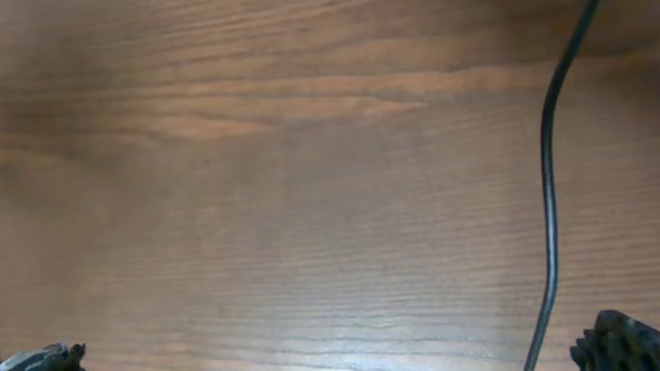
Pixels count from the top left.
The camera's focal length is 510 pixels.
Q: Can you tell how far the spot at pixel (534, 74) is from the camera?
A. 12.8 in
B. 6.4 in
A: A
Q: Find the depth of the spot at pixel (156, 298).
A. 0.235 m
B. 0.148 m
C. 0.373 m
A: C
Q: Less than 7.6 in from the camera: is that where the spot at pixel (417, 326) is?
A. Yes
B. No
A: B
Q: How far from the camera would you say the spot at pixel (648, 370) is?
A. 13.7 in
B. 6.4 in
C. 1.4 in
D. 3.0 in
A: D
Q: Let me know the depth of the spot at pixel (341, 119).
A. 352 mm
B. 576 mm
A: A
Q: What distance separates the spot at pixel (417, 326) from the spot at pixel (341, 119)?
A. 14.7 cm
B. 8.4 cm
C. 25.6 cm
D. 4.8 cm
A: A
